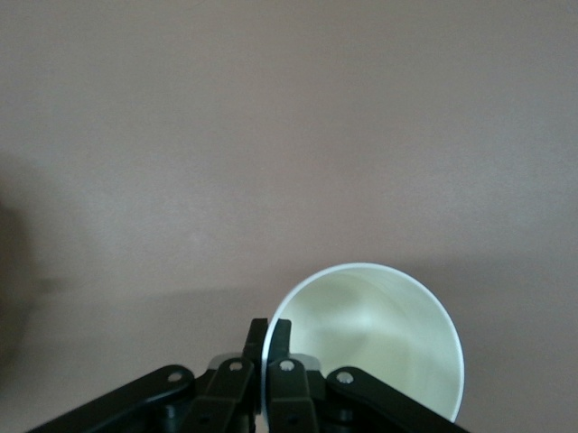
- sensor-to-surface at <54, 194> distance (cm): 29.2
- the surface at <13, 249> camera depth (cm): 28.7
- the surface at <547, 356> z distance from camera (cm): 30.0
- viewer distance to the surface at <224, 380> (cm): 11.0
